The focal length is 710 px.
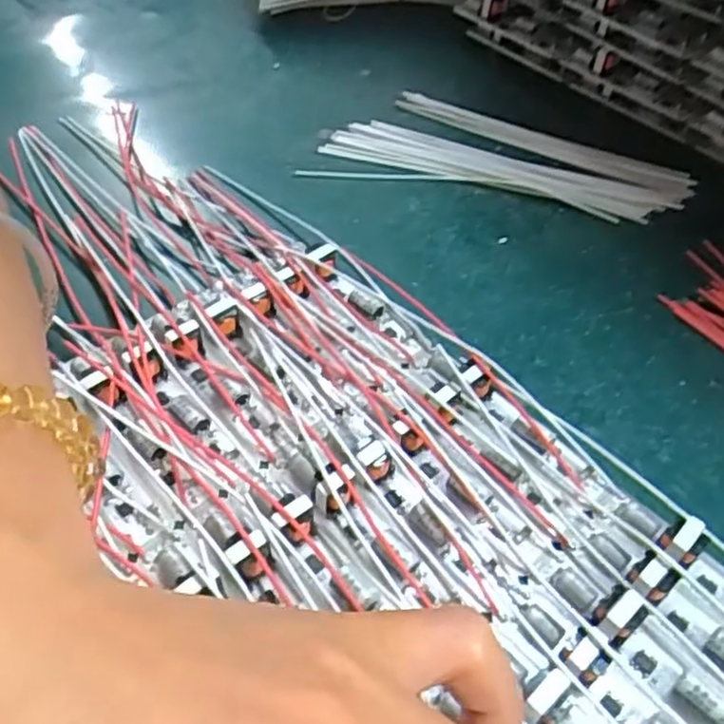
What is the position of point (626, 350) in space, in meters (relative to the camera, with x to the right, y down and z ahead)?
(0.092, -0.004, 0.248)

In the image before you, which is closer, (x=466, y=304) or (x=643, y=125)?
(x=466, y=304)

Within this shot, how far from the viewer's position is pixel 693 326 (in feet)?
0.83

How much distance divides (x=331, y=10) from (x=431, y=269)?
0.652 feet

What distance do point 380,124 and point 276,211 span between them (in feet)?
0.24

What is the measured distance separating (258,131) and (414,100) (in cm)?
7.5

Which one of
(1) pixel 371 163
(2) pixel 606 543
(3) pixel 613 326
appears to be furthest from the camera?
(1) pixel 371 163

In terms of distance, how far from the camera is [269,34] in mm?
381

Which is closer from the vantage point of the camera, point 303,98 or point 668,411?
point 668,411

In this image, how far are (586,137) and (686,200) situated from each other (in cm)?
5.6

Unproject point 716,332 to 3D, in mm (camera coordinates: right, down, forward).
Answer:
(125, -11, 251)

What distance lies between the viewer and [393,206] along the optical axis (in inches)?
11.61

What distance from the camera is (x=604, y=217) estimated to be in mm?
290

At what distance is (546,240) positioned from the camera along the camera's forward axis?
281 millimetres

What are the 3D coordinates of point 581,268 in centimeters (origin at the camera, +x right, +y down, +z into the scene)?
(8.4, -3.6, 27.2)

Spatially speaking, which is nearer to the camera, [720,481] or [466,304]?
[720,481]

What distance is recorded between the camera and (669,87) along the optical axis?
31.2cm

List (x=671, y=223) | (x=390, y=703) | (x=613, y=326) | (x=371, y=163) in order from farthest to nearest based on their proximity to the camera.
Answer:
(x=371, y=163), (x=671, y=223), (x=613, y=326), (x=390, y=703)

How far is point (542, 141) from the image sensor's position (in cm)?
32.4

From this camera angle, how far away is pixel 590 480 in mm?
212

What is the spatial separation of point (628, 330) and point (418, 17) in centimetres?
23.6

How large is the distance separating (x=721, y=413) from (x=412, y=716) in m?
0.16

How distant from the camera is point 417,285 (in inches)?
10.51
